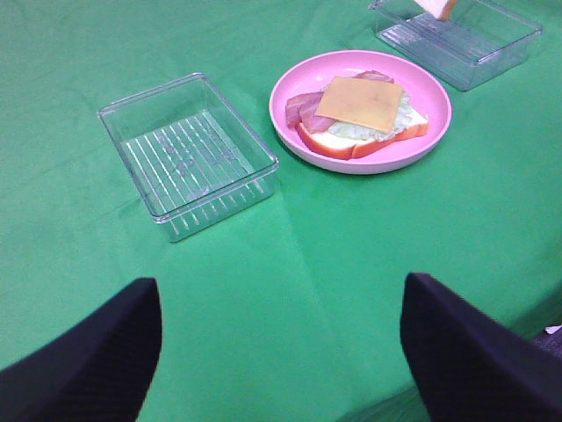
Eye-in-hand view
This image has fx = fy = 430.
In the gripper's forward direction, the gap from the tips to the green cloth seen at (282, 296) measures 227 millimeters.
